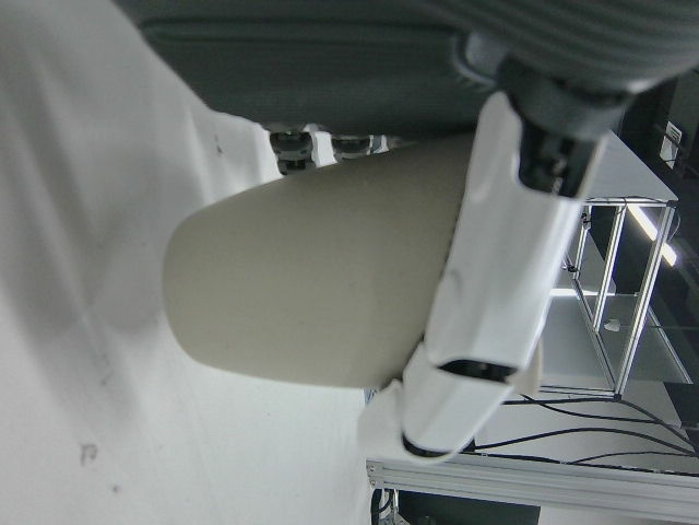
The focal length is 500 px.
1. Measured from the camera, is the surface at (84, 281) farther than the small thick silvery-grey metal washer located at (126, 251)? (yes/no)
I don't see any small thick silvery-grey metal washer in this image.
2. Is it the cup located at (318, 284) or the surface at (269, 430) that's closer to the camera? Reply in plain English.
From the camera's viewpoint, the closer of the cup located at (318, 284) and the surface at (269, 430) is the cup located at (318, 284).
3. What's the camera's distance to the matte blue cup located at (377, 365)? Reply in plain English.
I can't find the matte blue cup in this picture.
